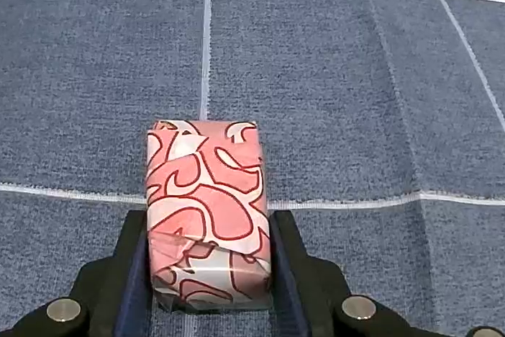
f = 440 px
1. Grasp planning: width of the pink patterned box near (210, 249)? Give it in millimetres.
Around 29 mm, I'd say.
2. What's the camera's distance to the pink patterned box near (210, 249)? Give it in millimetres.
102 mm.
